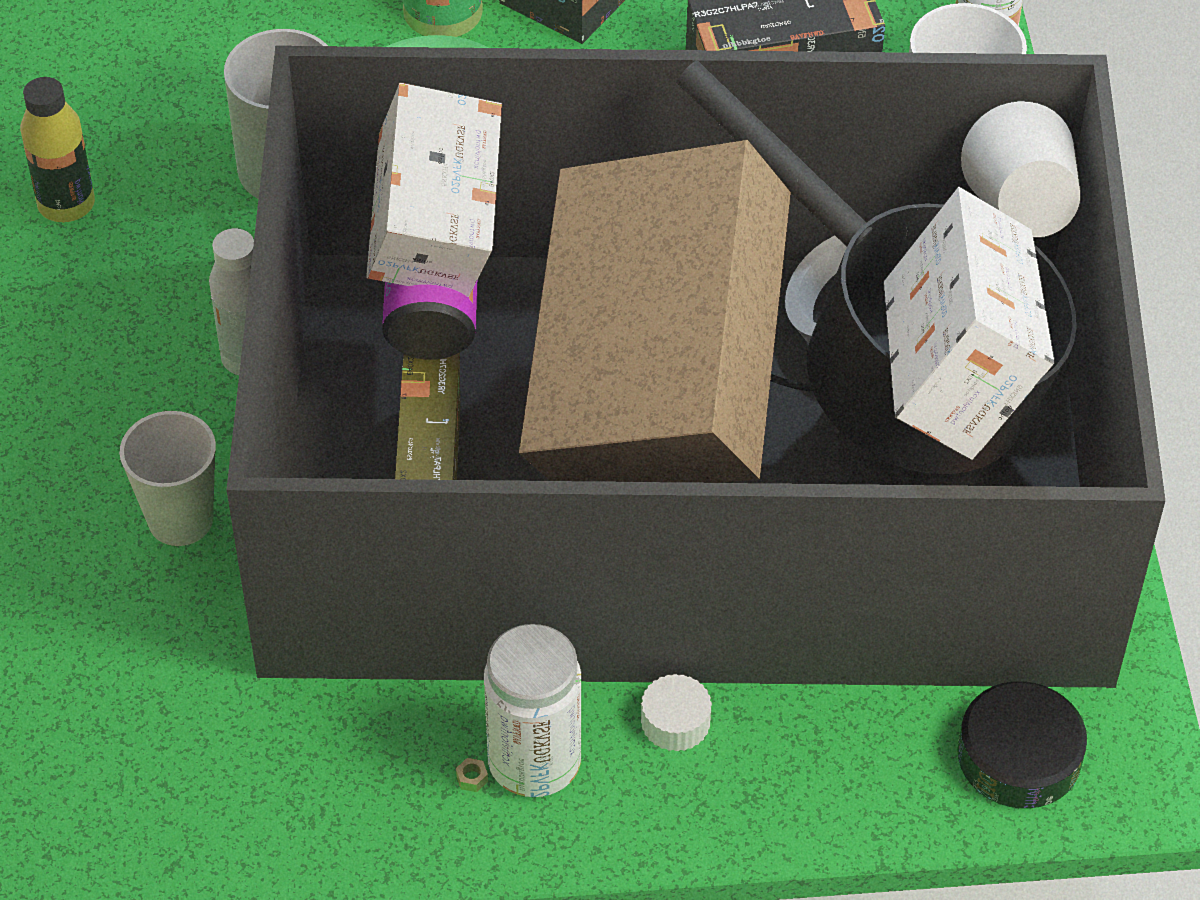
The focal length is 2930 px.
Operator: how much behind the box near (x=966, y=324) is the spot at (x=160, y=181)
Robot: roughly 0.48 m
Operator: From the viewpoint of this shot, is the cap near (x=676, y=712) under 5 m away?
Robot: yes
Operator: how far between the spot at (x=191, y=106) and the nut near (x=470, y=767)
Robot: roughly 0.67 m
Operator: camera to the cup near (x=172, y=474) distance pls
Robot: roughly 2.12 m
Operator: camera to the spot at (x=857, y=617) distance pls
Robot: roughly 1.98 m
Operator: Figure out whether the spot at (x=1065, y=179) or the spot at (x=191, y=106) is nearer the camera.
Robot: the spot at (x=1065, y=179)
